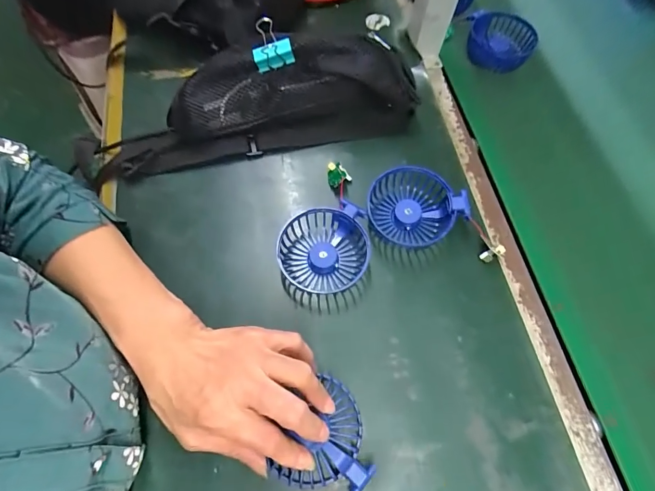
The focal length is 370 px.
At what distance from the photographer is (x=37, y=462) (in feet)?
0.694

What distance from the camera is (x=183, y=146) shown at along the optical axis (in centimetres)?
42.7

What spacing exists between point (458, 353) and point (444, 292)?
2.31 inches

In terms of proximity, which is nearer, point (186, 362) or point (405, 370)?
point (186, 362)

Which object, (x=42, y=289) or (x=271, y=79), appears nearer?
(x=42, y=289)

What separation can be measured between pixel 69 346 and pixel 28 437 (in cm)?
6.1

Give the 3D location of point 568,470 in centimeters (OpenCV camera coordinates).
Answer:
(20.1, 18.8, 30.5)

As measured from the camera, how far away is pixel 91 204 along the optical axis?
320 mm

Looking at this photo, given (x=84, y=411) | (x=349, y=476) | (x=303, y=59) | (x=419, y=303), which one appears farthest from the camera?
(x=303, y=59)

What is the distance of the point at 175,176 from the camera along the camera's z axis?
1.381ft

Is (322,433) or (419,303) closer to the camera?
(322,433)

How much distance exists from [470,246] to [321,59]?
257 millimetres

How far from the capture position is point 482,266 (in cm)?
37.7

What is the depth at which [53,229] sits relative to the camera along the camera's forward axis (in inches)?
11.69

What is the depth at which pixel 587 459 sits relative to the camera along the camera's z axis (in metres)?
0.312

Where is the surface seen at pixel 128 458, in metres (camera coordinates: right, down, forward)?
(-0.147, 0.157, 0.270)

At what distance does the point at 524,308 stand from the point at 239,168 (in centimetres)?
33.9

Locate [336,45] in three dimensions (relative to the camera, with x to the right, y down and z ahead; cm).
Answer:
(1.0, -21.3, 39.0)

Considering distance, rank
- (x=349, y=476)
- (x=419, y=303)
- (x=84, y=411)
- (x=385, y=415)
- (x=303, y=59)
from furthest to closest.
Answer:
(x=303, y=59)
(x=419, y=303)
(x=385, y=415)
(x=349, y=476)
(x=84, y=411)

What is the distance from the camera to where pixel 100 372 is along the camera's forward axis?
0.270m

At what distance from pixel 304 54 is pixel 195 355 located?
0.328m

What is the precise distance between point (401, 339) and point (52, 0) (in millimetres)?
991

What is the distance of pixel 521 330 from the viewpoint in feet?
1.146
